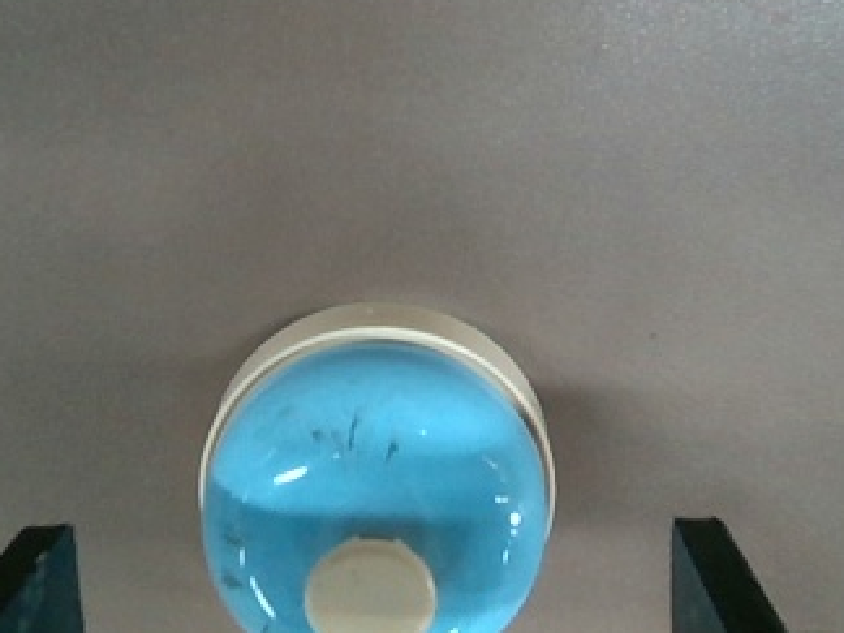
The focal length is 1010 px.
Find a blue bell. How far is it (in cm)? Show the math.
Position in the image: (379, 522)
Endpoints: (199, 494), (553, 494)
Size in pixels = 553 − 199 = 354 px
Physical size ≈ 5.8 cm
Distance = focal length × physical size ÷ size in pixels = 1010 × 5.8 ÷ 354 = 16.5 cm
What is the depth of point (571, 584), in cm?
19.7
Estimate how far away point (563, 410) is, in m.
0.19
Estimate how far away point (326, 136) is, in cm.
17.9
